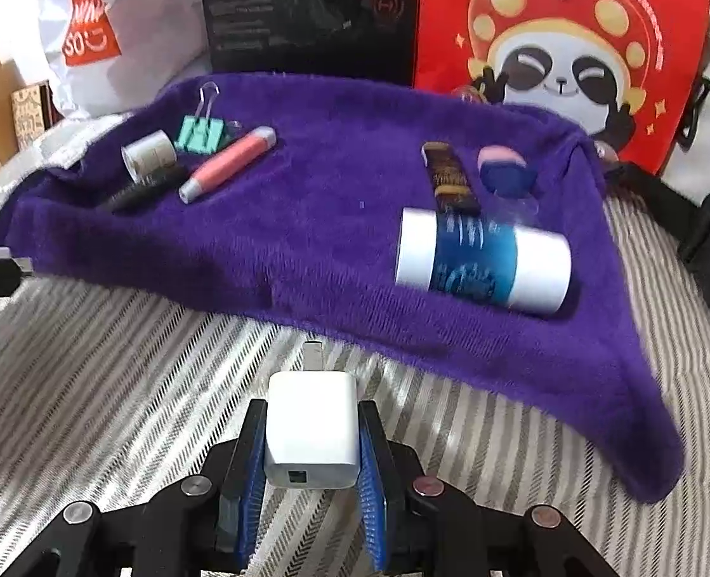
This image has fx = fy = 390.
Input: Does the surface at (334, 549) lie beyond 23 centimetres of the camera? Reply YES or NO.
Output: NO.
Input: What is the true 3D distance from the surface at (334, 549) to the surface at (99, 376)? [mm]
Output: I'd say 124 millimetres.
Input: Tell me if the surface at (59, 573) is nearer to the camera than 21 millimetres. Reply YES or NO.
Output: NO.
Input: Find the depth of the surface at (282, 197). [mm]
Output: Depth: 221 millimetres.
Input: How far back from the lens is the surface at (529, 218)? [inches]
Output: I'd estimate 8.6 inches.
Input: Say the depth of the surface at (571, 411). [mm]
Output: Close to 131 millimetres.
